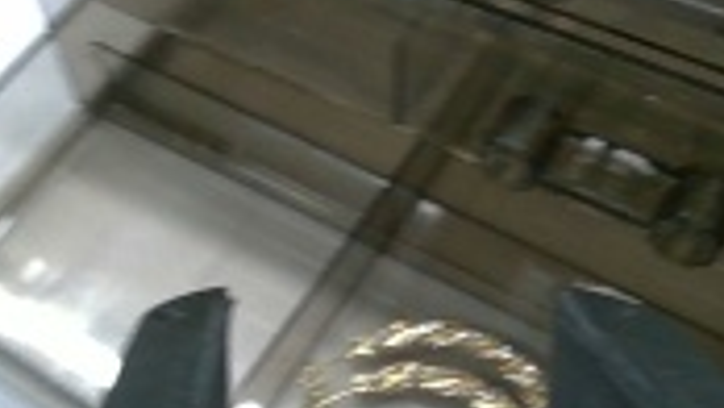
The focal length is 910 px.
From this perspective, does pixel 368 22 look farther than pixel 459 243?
No

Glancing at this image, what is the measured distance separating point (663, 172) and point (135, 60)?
124 mm

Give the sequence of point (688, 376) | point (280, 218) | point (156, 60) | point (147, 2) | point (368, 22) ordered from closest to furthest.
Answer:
point (688, 376) < point (368, 22) < point (147, 2) < point (280, 218) < point (156, 60)

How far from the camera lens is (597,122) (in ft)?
0.422

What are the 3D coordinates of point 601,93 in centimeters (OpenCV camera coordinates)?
(3.2, -1.4, 12.6)

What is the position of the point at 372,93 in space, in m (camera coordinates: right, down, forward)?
(0.001, -0.018, 0.151)

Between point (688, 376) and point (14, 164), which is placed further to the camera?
point (14, 164)

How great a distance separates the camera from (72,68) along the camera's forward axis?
0.630ft

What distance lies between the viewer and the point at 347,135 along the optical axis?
199mm

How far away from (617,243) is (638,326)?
9.2 centimetres

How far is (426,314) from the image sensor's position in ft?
0.573

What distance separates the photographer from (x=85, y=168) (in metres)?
0.197

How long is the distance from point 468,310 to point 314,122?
5.6 centimetres

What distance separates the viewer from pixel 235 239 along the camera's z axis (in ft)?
0.609

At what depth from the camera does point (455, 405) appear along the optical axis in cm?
16.3

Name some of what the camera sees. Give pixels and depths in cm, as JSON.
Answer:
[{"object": "open drawer", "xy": [56, 247], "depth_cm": 18.5}]

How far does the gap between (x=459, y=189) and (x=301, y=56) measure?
0.169 ft

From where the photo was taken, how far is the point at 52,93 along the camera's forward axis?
0.191m
